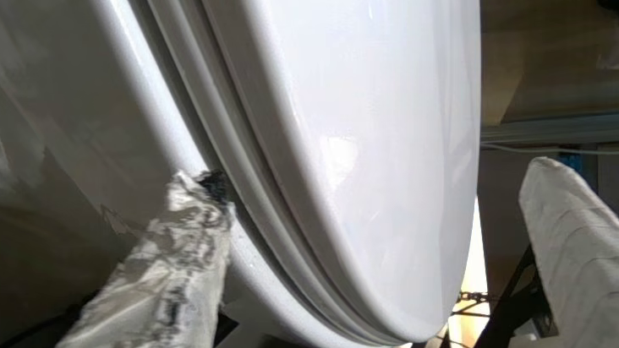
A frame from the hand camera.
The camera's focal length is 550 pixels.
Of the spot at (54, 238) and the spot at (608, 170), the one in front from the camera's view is the spot at (54, 238).
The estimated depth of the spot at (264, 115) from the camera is 19 cm.
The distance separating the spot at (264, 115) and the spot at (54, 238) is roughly 50 cm.
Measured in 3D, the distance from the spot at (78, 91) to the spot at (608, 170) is 134 cm.
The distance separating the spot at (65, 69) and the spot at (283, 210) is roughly 9 cm.
